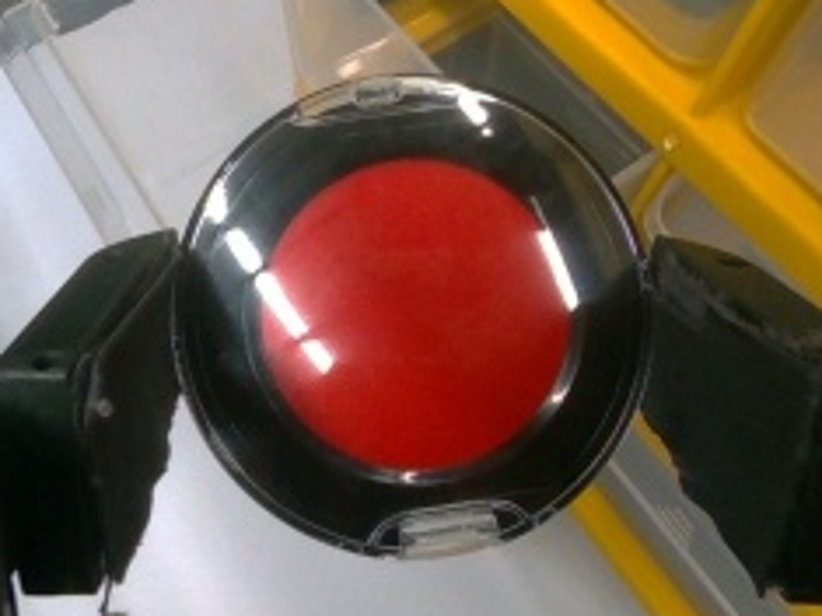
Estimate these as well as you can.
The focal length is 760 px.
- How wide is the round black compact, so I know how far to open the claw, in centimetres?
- Edge to edge, the round black compact spans 5.2 cm.
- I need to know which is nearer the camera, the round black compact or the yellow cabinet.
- Of the round black compact and the yellow cabinet, the one in front from the camera's view is the round black compact.
